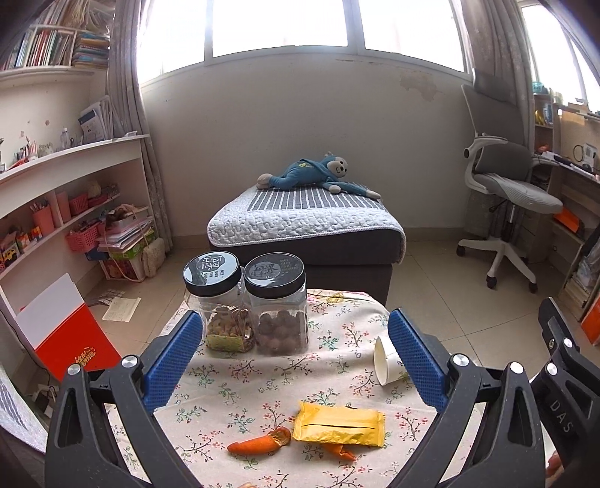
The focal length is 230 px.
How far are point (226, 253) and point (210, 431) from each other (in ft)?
0.946

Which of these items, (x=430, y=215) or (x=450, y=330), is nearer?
(x=450, y=330)

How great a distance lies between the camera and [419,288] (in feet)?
2.957

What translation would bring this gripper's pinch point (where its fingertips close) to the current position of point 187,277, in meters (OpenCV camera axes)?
(-0.161, 0.009, 0.187)

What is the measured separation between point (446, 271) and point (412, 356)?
114.7 cm

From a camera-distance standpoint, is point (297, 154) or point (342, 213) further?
point (297, 154)

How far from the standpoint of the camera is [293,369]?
0.343 m

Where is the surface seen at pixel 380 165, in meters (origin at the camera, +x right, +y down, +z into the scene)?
(0.448, -0.439, 1.109)

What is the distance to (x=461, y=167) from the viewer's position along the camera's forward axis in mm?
1063

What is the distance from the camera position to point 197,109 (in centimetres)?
98.0

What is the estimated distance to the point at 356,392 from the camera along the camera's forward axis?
0.301 m

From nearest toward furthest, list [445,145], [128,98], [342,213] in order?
[342,213], [128,98], [445,145]

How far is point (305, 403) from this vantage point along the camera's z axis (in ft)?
0.910

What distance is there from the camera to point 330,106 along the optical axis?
980 millimetres

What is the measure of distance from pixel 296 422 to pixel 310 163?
0.846 metres

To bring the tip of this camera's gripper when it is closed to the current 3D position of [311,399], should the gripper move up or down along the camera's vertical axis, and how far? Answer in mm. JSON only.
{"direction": "down", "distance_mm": 194}

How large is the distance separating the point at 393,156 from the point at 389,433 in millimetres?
1196

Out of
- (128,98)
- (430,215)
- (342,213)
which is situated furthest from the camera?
(430,215)

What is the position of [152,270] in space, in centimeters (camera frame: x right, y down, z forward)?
(-77.0, 11.9, 107.2)

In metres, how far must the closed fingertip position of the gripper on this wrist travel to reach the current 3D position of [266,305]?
0.201

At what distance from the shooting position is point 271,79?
0.920 meters

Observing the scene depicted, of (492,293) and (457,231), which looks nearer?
(492,293)

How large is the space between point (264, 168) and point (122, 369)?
1.175 m

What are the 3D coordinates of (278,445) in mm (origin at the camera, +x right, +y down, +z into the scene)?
(-23, 259, 223)

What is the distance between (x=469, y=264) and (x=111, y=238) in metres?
1.873

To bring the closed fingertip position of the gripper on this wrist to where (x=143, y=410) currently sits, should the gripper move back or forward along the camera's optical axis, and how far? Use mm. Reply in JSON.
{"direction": "back", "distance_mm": 86}

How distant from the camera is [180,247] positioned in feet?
4.388
